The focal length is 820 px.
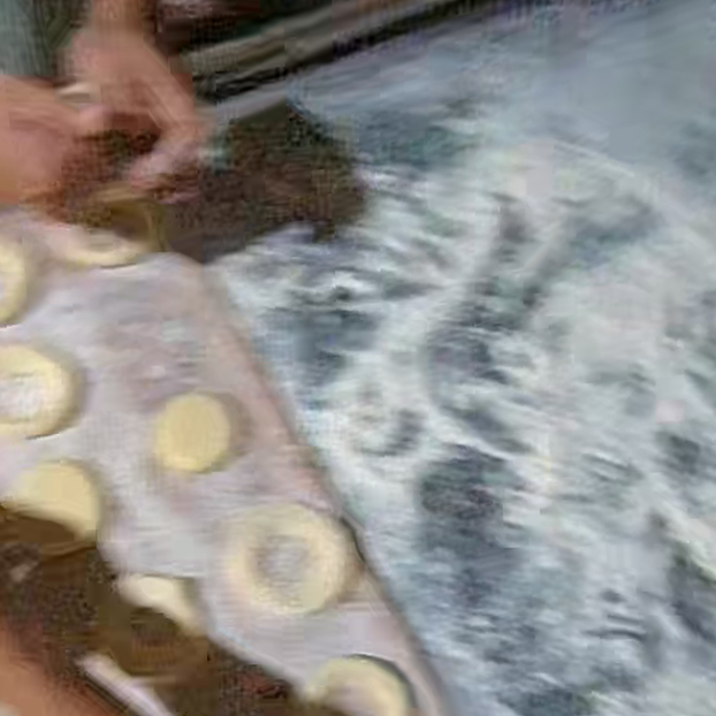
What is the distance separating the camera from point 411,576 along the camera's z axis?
568 mm

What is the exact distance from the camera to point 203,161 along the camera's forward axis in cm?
68.6

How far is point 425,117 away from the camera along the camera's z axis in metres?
0.770

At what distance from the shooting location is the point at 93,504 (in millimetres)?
534

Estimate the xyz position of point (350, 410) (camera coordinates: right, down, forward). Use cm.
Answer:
(-0.8, 4.0, 61.2)

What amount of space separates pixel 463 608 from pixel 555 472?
0.122m

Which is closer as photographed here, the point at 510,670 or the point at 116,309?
the point at 510,670

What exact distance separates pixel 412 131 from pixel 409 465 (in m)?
0.303

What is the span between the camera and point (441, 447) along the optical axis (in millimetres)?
617

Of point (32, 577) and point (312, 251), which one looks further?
point (312, 251)

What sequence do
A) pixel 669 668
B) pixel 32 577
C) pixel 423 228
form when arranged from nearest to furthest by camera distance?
1. pixel 32 577
2. pixel 669 668
3. pixel 423 228

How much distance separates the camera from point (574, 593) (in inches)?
22.76

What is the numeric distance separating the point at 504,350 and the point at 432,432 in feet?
0.297

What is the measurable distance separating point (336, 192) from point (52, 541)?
1.176 ft

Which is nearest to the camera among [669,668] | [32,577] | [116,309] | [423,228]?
[32,577]

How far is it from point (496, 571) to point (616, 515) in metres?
0.095

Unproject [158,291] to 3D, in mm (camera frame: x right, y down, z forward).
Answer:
(-154, -50, 631)

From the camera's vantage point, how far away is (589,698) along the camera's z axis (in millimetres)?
543

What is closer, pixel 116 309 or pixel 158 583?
pixel 158 583

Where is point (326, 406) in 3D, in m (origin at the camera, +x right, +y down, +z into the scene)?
(-0.025, 0.037, 0.612)

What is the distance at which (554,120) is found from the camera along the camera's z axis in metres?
0.795

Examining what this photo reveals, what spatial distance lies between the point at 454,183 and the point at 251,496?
1.069 feet

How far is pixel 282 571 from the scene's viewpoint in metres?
0.533
